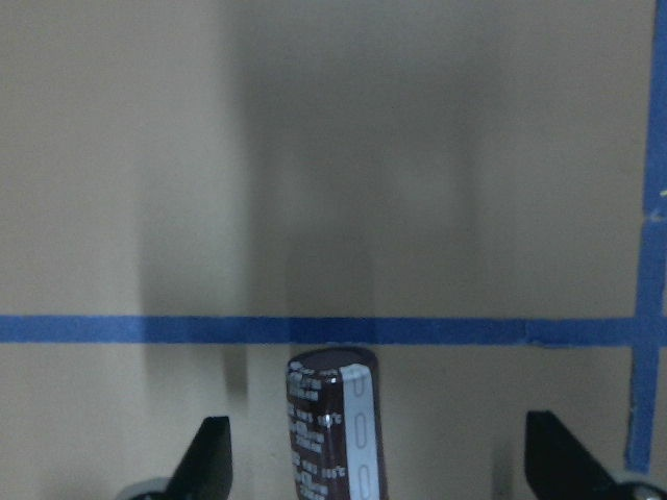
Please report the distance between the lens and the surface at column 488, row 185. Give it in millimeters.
161
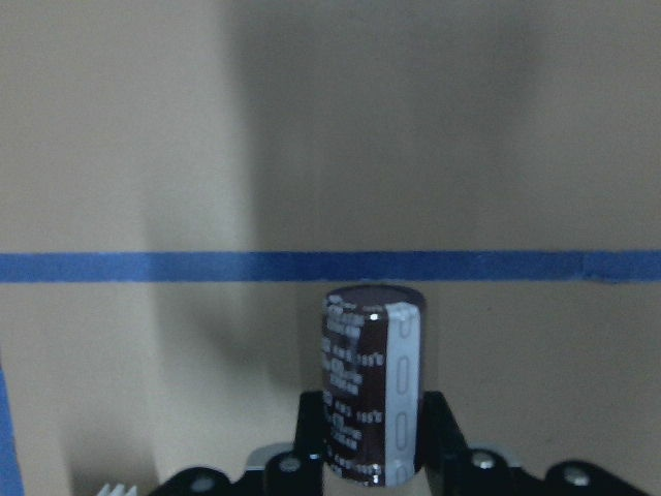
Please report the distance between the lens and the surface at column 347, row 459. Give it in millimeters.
134
